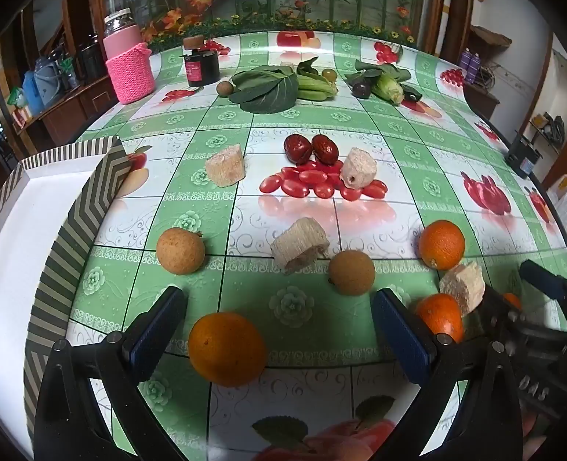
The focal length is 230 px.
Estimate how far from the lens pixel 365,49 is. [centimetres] 34.0
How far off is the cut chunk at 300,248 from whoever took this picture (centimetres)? 10.4
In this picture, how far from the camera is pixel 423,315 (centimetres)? 8.4
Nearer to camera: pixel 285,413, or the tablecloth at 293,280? pixel 285,413
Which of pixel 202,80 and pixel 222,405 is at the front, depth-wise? pixel 222,405
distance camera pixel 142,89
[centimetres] 27.9
